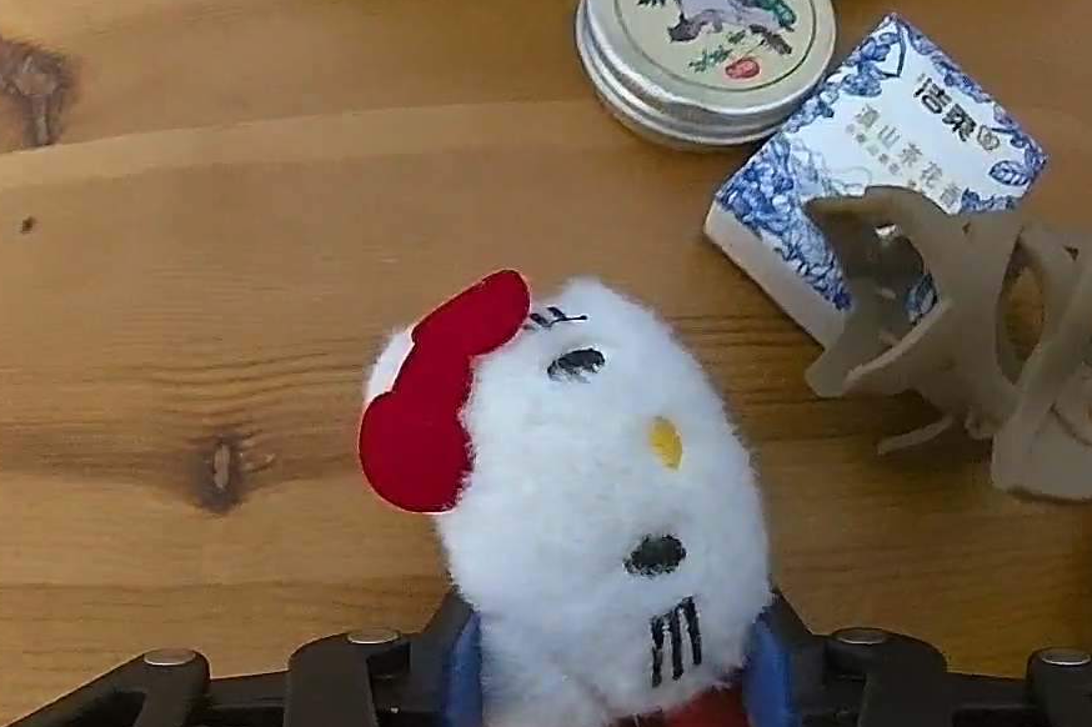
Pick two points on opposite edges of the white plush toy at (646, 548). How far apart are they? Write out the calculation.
Physical size ≈ 4.7 cm
Edges: (480, 626), (762, 494)
Apparent size = √((762 - 480)² + (626 - 494)²) = 311 px
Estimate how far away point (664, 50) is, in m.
0.150
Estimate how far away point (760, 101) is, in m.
0.151
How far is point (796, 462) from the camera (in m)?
0.157
